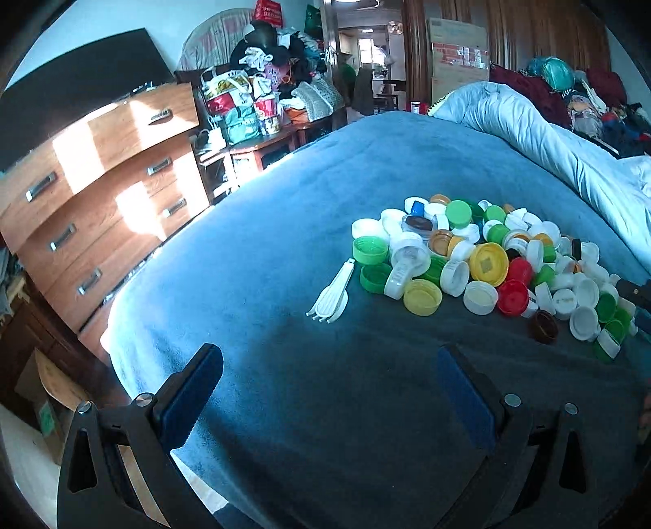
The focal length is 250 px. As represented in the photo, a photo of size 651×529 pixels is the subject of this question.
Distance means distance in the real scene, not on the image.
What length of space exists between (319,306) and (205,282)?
11.9 centimetres

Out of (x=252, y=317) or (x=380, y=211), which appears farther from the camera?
(x=380, y=211)

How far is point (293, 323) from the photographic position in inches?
7.19

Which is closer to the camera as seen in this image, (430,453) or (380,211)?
(430,453)

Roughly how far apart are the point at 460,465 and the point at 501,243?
0.721ft

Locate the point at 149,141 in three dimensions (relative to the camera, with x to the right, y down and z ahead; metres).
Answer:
(-0.573, -0.435, 0.572)

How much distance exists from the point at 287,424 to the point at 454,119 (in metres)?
1.35

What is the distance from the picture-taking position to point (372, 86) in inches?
127.34

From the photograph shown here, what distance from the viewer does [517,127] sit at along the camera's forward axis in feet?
1.92

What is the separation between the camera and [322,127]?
1527 mm

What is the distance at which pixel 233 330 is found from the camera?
0.18 meters

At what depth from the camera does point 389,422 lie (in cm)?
12.5

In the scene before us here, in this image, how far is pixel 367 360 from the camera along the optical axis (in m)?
0.16

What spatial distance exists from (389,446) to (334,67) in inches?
93.55

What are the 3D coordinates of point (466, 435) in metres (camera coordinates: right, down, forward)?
(0.084, 0.096, 0.110)

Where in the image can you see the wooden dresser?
(101, 195)

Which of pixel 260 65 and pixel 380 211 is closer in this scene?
pixel 380 211

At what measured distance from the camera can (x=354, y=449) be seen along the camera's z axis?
0.12 m
